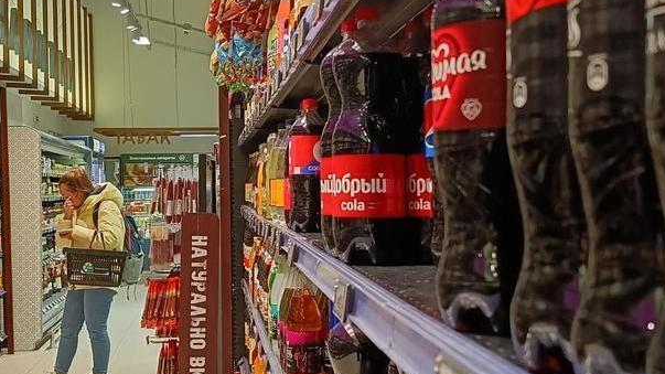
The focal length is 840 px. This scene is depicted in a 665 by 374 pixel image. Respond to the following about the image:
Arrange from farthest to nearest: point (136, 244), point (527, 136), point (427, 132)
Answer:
point (136, 244) → point (427, 132) → point (527, 136)

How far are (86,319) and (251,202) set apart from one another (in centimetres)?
258

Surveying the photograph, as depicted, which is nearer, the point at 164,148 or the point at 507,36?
the point at 507,36

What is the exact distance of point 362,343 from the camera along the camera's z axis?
158 cm

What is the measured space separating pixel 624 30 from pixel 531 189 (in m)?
0.19

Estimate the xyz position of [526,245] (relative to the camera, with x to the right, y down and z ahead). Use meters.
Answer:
(0.16, 0.05, 0.72)

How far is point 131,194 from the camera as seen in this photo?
1400 cm

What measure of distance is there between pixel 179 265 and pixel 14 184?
3.13m

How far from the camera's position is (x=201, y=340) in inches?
173

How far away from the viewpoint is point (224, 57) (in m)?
3.78

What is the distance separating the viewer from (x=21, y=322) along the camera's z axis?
25.1 ft

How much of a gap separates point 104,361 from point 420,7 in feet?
16.0

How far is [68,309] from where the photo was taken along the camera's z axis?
235 inches

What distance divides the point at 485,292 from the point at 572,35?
30cm

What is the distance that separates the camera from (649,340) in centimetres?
54

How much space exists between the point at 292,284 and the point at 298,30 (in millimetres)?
816

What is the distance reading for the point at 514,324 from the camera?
70 cm

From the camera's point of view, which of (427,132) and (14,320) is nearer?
(427,132)

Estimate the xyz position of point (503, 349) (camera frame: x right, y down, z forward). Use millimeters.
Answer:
(142, 137, 725)

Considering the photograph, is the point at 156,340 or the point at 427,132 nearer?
the point at 427,132

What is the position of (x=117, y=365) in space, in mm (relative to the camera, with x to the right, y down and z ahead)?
(-1853, 1539, 7091)

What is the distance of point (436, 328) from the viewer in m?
0.82

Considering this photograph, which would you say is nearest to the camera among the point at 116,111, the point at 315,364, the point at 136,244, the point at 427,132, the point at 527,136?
the point at 527,136
